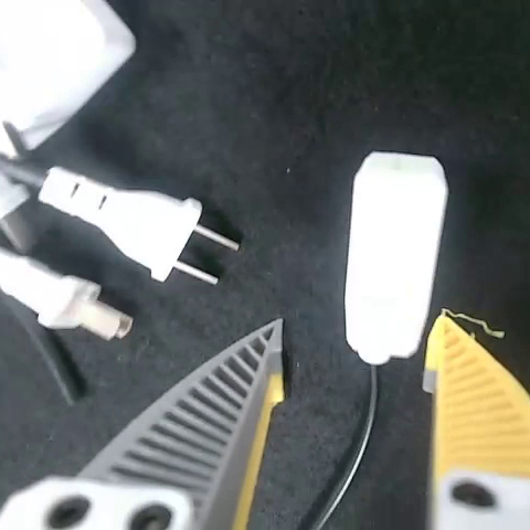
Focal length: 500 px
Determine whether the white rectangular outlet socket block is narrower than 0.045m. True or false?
true
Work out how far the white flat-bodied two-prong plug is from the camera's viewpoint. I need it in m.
0.134m
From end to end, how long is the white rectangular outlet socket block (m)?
0.056m
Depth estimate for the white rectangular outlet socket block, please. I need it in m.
0.124m
